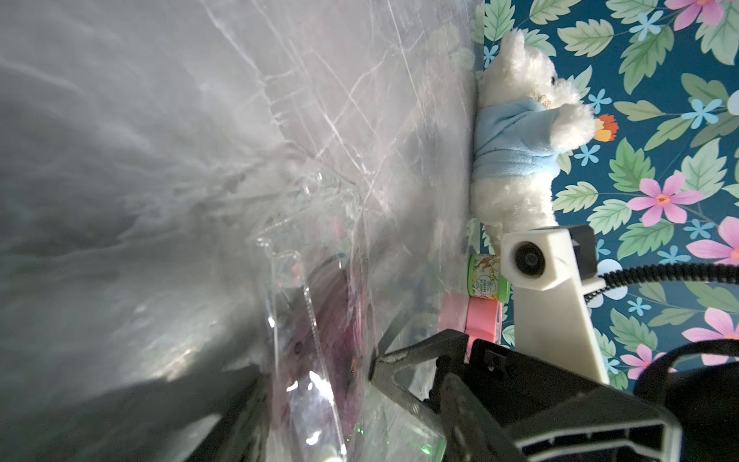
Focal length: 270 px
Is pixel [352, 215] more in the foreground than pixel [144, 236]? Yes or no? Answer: no
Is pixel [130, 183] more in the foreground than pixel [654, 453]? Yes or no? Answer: yes
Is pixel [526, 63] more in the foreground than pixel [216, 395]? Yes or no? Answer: no
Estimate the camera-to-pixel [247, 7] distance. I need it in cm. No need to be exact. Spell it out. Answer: eight centimetres
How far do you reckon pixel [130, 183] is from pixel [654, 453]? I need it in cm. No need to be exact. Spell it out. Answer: seventeen centimetres
